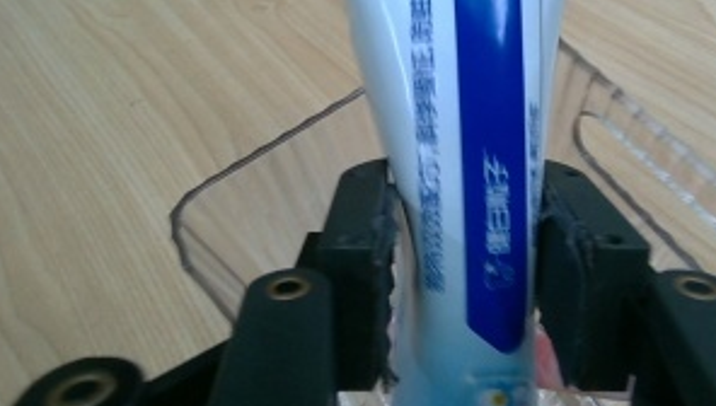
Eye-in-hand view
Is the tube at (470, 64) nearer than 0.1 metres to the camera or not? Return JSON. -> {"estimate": true}
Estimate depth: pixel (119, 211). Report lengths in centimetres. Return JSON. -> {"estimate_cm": 25.0}
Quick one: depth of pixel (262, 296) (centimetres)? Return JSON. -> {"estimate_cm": 7.0}
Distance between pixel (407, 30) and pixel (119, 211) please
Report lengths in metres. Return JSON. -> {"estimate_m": 0.210}
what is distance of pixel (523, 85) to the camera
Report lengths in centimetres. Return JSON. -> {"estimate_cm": 7.5}
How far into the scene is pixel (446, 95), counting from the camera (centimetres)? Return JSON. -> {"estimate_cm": 7.7}
